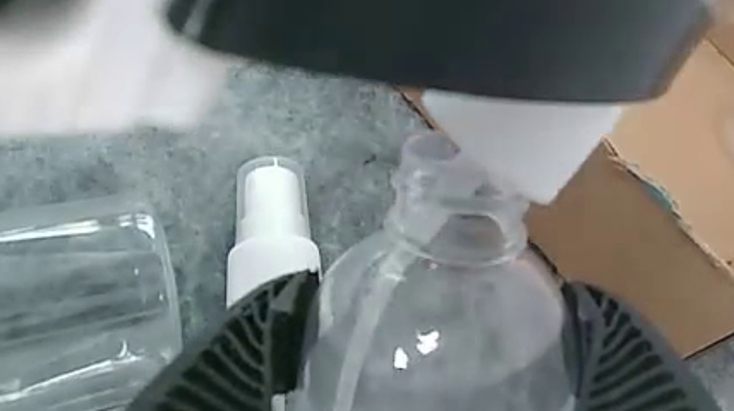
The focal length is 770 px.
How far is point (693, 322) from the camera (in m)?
0.213
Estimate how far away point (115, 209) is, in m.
0.200
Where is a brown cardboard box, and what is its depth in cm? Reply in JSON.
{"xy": [659, 223], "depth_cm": 20.5}
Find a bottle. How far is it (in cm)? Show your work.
Position in the image: (431, 408)
Edge pixels: (308, 337), (562, 342)
Size in pixels = sqrt((562 - 308)**2 + (342 - 337)**2) = 254 px
Real size ~ 3.7 cm
Depth = focal length * real size / size in pixels = 770 * 3.7 / 254 = 11.2 cm
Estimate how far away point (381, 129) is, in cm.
25.1
